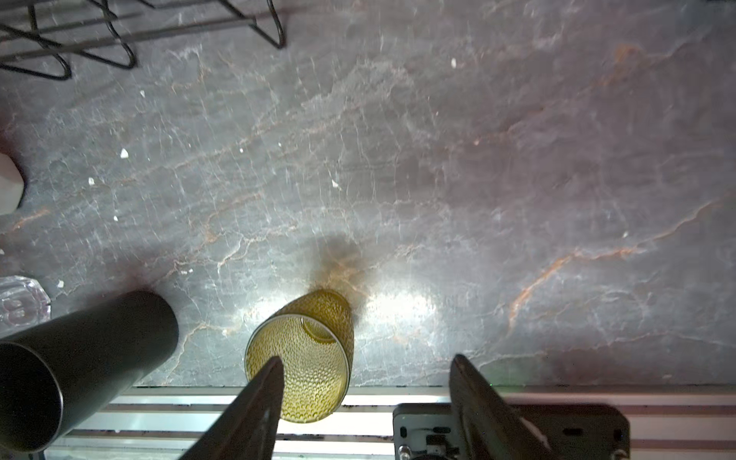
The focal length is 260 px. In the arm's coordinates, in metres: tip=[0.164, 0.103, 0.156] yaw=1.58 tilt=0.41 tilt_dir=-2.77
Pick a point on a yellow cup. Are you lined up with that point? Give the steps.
Yellow cup: pixel (305, 334)
Spot straight below the gripper: (385, 268)
Gap right in the image ≈ -0.073 m
Gap up in the image ≈ -0.056 m
Image right, in the arm's axes = (cos(yaw), sin(yaw)) = (cos(1.58), sin(1.58)) = (-0.009, 1.000)
Image up, in the arm's axes = (-sin(yaw), cos(yaw)) = (-1.000, -0.009)
Move = gap right × image right + gap up × image up = -0.073 × (-0.009, 1.000) + (-0.056) × (-1.000, -0.009) = (0.057, -0.072) m
New position = tip + move = (0.164, 0.103) + (0.057, -0.072) = (0.221, 0.031) m
Length of the move = √(0.057² + (-0.072)²) = 0.092 m
Lined up (within 0.02 m)? 0.092 ≥ 0.02, so no
